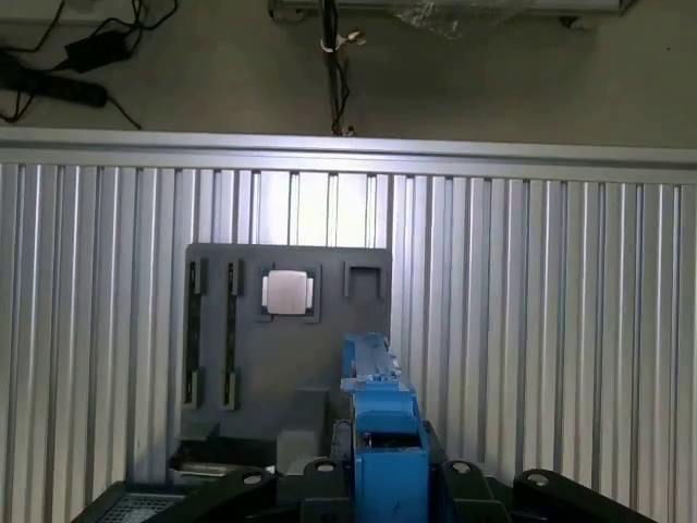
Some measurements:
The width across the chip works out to 5.0 centimeters.
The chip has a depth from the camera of 41.2 centimeters.
